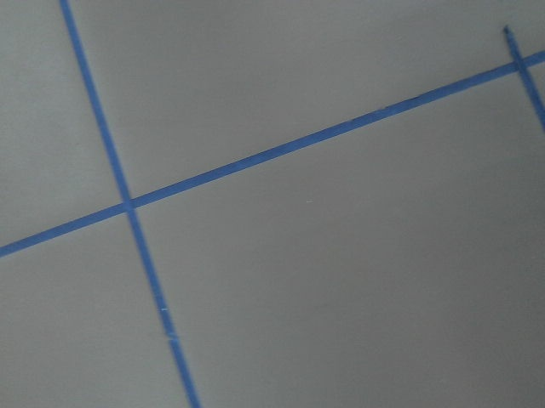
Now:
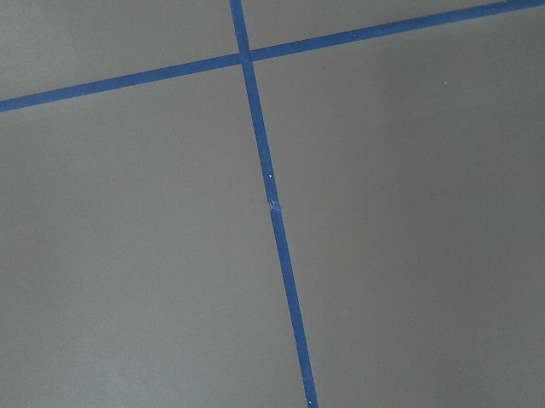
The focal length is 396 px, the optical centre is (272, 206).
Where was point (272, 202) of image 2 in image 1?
[170, 333]
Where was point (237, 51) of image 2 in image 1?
[120, 201]
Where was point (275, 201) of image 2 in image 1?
[172, 332]
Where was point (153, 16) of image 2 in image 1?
[49, 183]
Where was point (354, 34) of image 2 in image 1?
[221, 171]
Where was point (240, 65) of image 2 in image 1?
[125, 214]
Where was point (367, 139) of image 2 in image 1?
[247, 263]
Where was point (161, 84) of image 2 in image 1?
[61, 240]
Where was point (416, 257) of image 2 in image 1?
[313, 370]
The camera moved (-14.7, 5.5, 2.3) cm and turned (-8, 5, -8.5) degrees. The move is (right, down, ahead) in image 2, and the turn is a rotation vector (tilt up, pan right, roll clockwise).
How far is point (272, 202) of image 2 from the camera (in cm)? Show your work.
Same point in image 1: (170, 333)
Lens distortion: small
With the camera's turn undone = (170, 333) rotated by (8, -5, 8.5) degrees = (122, 258)
Shift in x = 122 − 272 = -150 px
Pixels from centre = 122 − 272 = -150 px
Depth = (focal length × move right − pixels from centre × move ahead) / shift = (396 × (-14.7) − (-150) × 2.3) / (-150) = (-5821.2 − (-345)) / (-150) = -5476.2 / (-150) = 36.5 cm
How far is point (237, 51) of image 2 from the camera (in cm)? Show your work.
Same point in image 1: (120, 201)
Lens distortion: small
With the camera's turn undone = (120, 201) rotated by (8, -5, 8.5) degrees = (83, 118)
Shift in x = 83 − 237 = -154 px
Pixels from centre = 83 − 272 = -189 px
Depth = (focal length × move right − pixels from centre × move ahead) / shift = (396 × (-14.7) − (-189) × 2.3) / (-154) = (-5821.2 − (-434.7)) / (-154) = -5386.5 / (-154) = 35.0 cm
